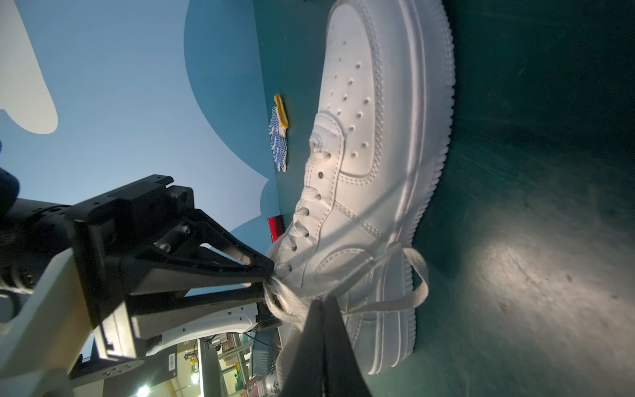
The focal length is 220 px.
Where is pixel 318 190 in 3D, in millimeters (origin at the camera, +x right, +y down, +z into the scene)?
(-1, 4, 131)

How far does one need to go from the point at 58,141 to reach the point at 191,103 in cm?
33.2

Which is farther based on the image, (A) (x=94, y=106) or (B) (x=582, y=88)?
(A) (x=94, y=106)

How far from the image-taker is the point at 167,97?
24.66 inches

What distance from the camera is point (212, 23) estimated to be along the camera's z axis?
61.4cm

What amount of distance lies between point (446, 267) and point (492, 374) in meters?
0.056

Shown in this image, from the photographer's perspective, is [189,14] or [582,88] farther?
[189,14]

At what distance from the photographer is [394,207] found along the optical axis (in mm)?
130

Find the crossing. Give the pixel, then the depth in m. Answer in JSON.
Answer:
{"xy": [271, 273], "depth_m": 0.147}

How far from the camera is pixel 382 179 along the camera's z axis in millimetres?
119

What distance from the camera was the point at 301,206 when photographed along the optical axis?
142 millimetres

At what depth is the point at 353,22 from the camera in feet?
0.364

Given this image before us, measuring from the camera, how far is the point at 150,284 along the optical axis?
12.2 centimetres

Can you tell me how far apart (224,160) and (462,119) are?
0.716 meters

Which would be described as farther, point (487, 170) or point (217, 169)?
point (217, 169)

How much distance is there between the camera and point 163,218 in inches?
6.02

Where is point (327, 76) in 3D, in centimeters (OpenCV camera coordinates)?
(0.4, -5.6, 12.6)

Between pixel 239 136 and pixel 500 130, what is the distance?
27.89 inches
